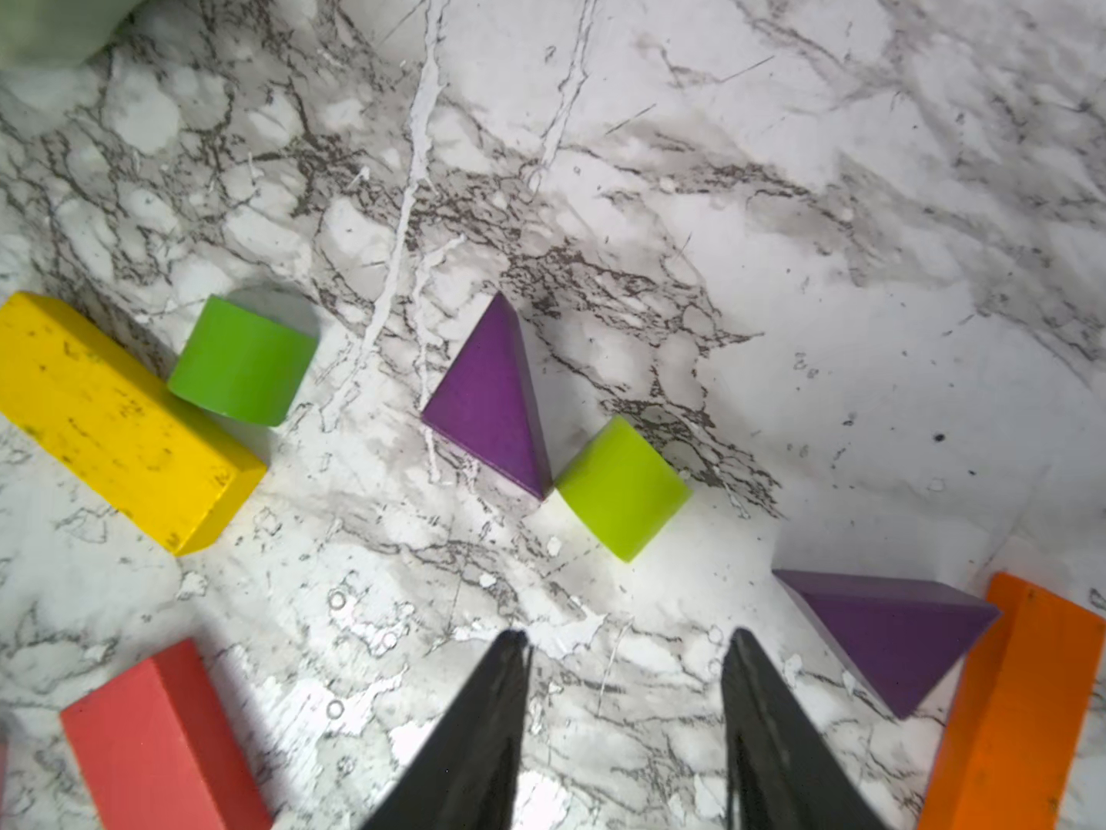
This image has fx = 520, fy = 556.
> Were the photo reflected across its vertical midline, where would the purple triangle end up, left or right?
Left
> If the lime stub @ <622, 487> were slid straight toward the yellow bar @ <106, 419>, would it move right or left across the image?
Left
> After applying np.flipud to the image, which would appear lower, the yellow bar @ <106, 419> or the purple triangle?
The yellow bar
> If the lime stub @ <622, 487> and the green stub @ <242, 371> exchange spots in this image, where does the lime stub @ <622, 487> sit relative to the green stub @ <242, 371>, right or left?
Left
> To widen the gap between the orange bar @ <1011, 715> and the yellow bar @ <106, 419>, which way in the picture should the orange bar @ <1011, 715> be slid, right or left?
Right
